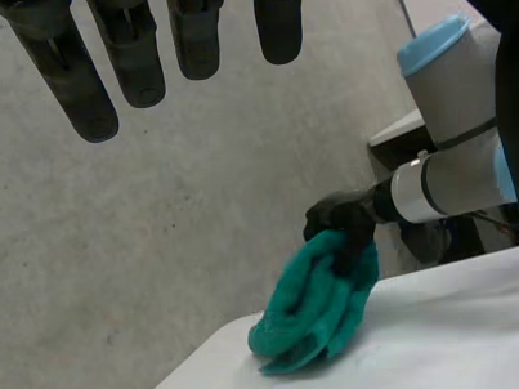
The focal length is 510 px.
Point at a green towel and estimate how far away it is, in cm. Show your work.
Location: (312, 317)
Edges: (277, 285), (355, 329)
Span in pixels = √((355 - 277)² + (329 - 285)²) = 90 px
Real span ≈ 10.6 cm
Depth = focal length × real span / span in pixels = 510 × 10.6 / 90 = 60.1 cm
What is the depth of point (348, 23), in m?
1.890
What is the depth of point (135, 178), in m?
0.883
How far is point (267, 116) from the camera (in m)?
1.275
